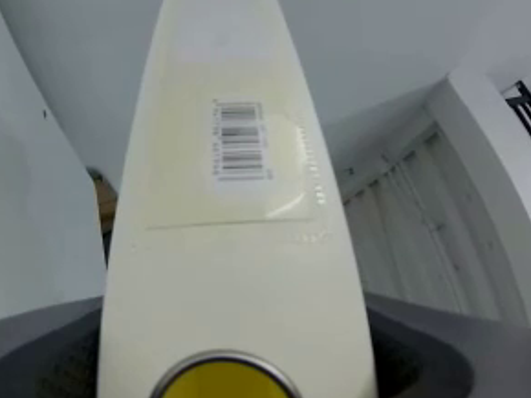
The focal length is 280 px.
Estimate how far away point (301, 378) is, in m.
0.063
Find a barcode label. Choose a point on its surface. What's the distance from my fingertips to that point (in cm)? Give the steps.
Where the fingertips would meet: at (256, 288), depth ≈ 11.0 cm
Barcode label: at (237, 123), depth ≈ 10.9 cm
Forward = object depth - fingertip depth = 10.9 - 11.0 = -0.1 cm
Right of the fingertips ≈ -0.8 cm
Down from the fingertips ≈ -6.8 cm
Total distance = sqrt(forward^2 + right^2 + down^2) = sqrt((-0.1)^2 + (-0.8)^2 + (-6.8)^2) = 6.8 cm
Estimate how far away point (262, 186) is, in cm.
9.7
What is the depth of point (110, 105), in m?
0.742
